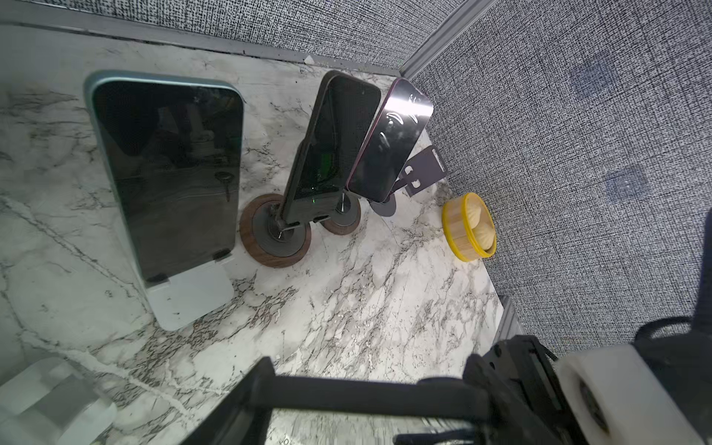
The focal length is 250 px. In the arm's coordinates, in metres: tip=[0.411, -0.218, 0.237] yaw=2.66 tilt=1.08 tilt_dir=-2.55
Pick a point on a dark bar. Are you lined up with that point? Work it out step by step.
Dark bar: pixel (366, 391)
Going straight down, the gripper lands at: (364, 372)
Gap right in the picture ~ -0.019 m
Gap up in the picture ~ -0.003 m
Picture right, in the arm's axes = (cos(yaw), sin(yaw)) = (cos(2.66), sin(2.66)) = (-0.886, 0.463)
Picture up, in the arm's axes = (-sin(yaw), cos(yaw)) = (-0.463, -0.886)
Move = gap right * picture right + gap up * picture up = -0.019 * (-0.886, 0.463) + (-0.003) * (-0.463, -0.886) = (0.018, -0.006) m
New position = tip + move = (0.411, -0.218) + (0.018, -0.006) = (0.429, -0.224) m
Distance to move = sqrt(0.018**2 + (-0.006)**2) = 0.019 m
Lined up (within 0.02 m)? 0.019 < 0.02, so yes
